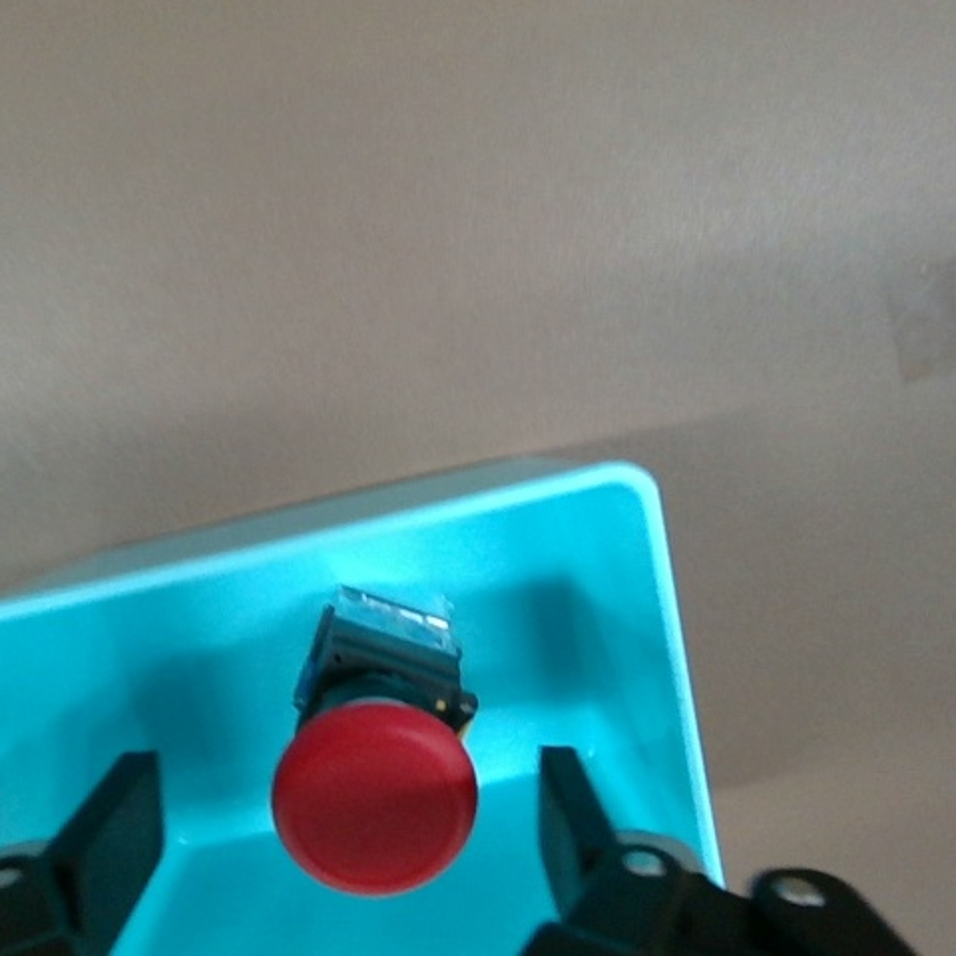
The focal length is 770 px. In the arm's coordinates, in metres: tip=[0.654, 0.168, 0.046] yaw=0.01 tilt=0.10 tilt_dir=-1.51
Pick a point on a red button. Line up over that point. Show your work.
Red button: pixel (373, 797)
Going straight down, the gripper lands at: (352, 778)
Offset right in the picture ≈ 0.005 m
Offset up in the picture ≈ 0.011 m (measured parallel to the ground, though from here the point appears below the landing spot)
Picture right, in the arm's axes = (cos(yaw), sin(yaw)) = (cos(0.01), sin(0.01)) = (1.000, 0.010)
Picture up, in the arm's axes = (-sin(yaw), cos(yaw)) = (-0.010, 1.000)
Move = offset right × picture right + offset up × picture up = 0.005 × (1.000, 0.010) + 0.011 × (-0.010, 1.000) = (0.005, 0.011) m
New position = tip + move = (0.654, 0.168) + (0.005, 0.011) = (0.659, 0.179) m
Distance to move = √(0.005² + 0.011²) = 0.012 m
Lined up already (within 0.02 m)? 0.012 < 0.02, so yes
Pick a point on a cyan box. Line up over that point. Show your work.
Cyan box: pixel (594, 596)
Going straight down, the gripper lands at: (352, 778)
Offset right in the picture ≈ 0.059 m
Offset up in the picture ≈ 0.027 m
Picture right, in the arm's axes = (cos(yaw), sin(yaw)) = (cos(0.01), sin(0.01)) = (1.000, 0.010)
Picture up, in the arm's axes = (-sin(yaw), cos(yaw)) = (-0.010, 1.000)
Move = offset right × picture right + offset up × picture up = 0.059 × (1.000, 0.010) + 0.027 × (-0.010, 1.000) = (0.059, 0.028) m
New position = tip + move = (0.654, 0.168) + (0.059, 0.028) = (0.713, 0.196) m
Distance to move = √(0.059² + 0.028²) = 0.065 m
Lined up already (within 0.02 m)? 0.065 ≥ 0.02, so no
